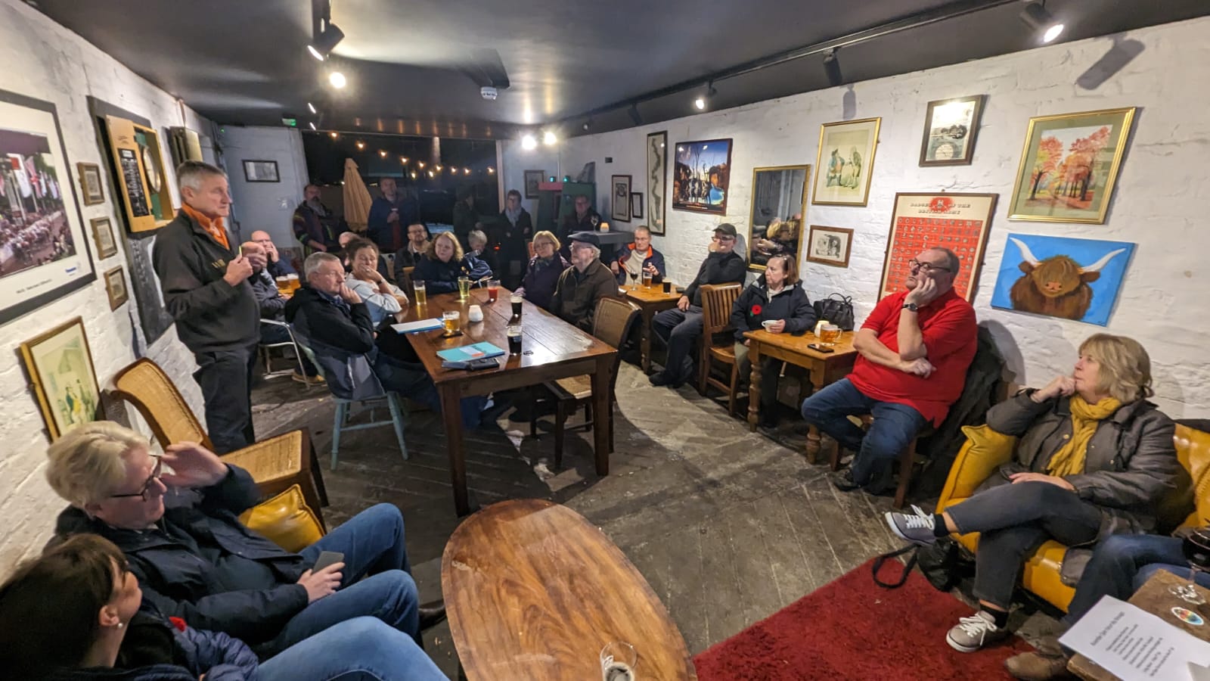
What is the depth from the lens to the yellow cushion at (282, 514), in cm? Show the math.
Edges: (241, 522), (301, 489)
Actual size across the view ≈ 25.2 cm
Size in pixels = √((301 − 241)² + (522 − 489)²) = 68 px
Focal length ≈ 490 px
Distance from the camera = focal length × actual size ÷ size in pixels = 490 × 25.2 ÷ 68 = 181.6 cm
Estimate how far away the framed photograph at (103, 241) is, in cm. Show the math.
Edges: (98, 218), (109, 257)
Actual size across the view ≈ 20.4 cm
Size in pixels = √((109 − 98)² + (257 − 218)²) = 41 px
Distance from the camera = focal length × actual size ÷ size in pixels = 490 × 20.4 ÷ 41 = 243.8 cm
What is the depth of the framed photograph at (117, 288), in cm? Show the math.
Edges: (111, 269), (120, 306)
Actual size across the view ≈ 19.8 cm
Size in pixels = √((120 − 111)² + (306 − 269)²) = 38 px
Distance from the camera = focal length × actual size ÷ size in pixels = 490 × 19.8 ÷ 38 = 255.3 cm
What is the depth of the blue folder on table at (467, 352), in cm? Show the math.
Edges: (439, 357), (500, 347)
Actual size across the view ≈ 33.0 cm
Size in pixels = √((500 − 439)² + (357 − 347)²) = 62 px
Distance from the camera = focal length × actual size ÷ size in pixels = 490 × 33.0 ÷ 62 = 260.8 cm
